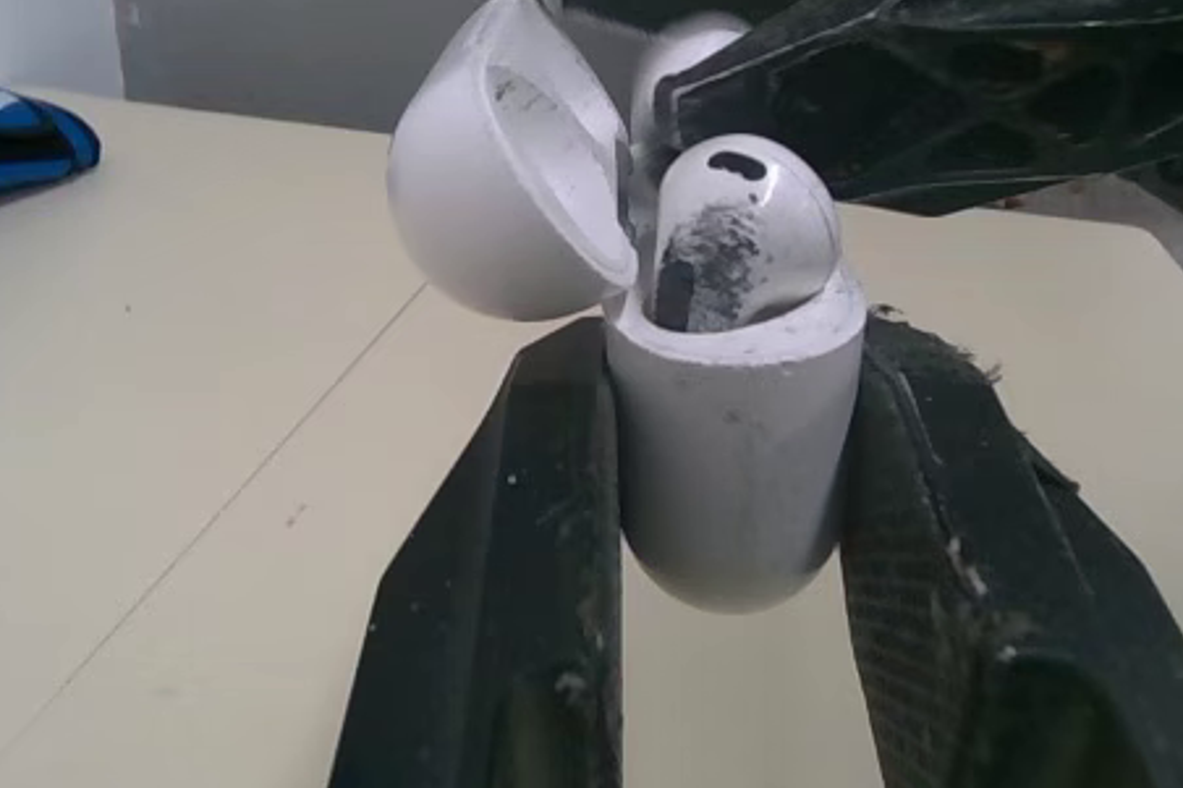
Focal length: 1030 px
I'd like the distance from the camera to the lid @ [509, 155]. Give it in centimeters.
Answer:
approximately 7.5 centimeters
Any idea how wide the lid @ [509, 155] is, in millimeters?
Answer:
approximately 20 millimeters
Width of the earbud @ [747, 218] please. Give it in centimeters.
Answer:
approximately 1.3 centimeters
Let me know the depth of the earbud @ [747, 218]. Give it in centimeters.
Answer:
approximately 7.4 centimeters
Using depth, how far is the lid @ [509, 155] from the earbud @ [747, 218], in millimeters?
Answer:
approximately 18 millimeters
